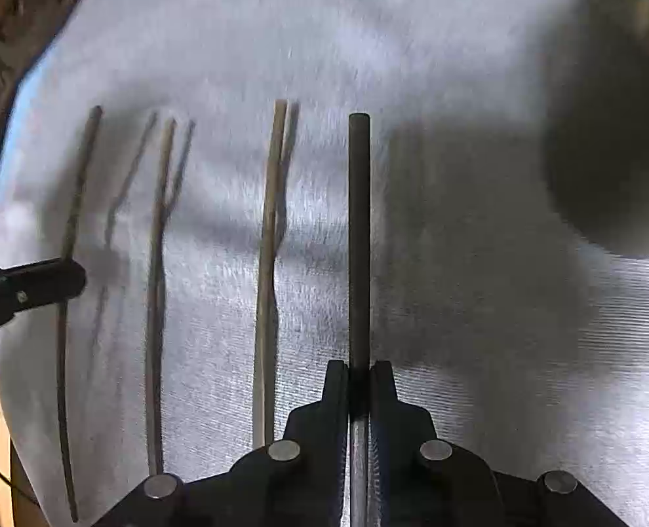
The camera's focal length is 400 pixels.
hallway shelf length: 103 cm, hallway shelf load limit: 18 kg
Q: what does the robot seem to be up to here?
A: picking up or laying out thin sticks
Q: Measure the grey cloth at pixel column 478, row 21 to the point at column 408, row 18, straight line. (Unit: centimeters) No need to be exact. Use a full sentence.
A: The grey cloth at pixel column 478, row 21 and the point at column 408, row 18 sit about 4 cm from each other.
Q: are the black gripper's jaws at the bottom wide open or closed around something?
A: they're closed around a thin dark rod.
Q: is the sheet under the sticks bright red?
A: no, the sheet is a silvery grey.
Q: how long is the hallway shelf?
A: 103 cm
